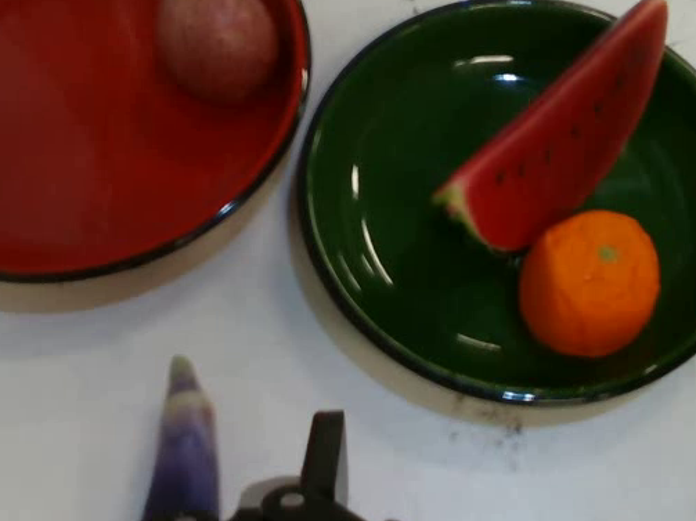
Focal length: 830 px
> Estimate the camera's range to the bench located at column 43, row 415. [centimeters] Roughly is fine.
~40 cm.
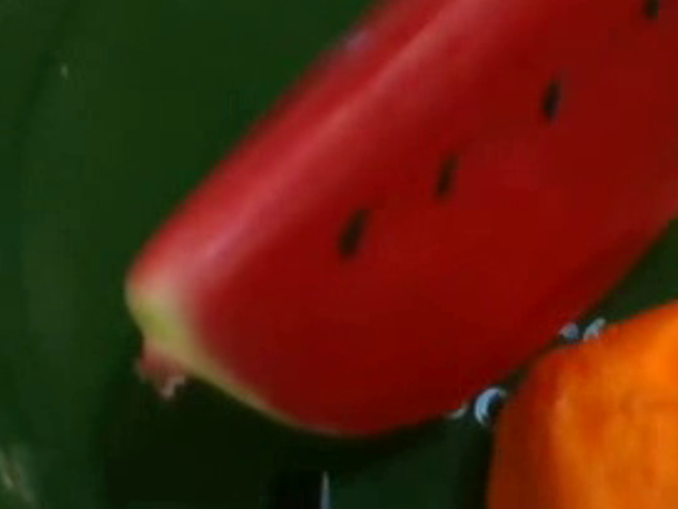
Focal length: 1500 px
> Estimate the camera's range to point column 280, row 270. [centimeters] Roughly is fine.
~16 cm.
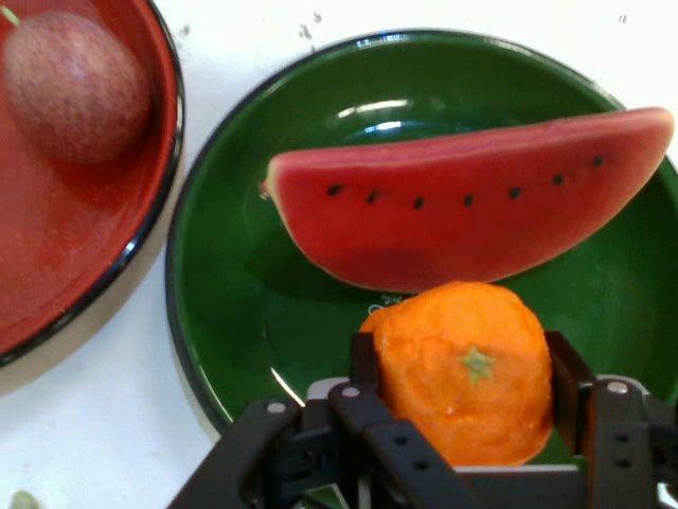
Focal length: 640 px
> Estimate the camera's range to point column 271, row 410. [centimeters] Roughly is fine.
~13 cm.
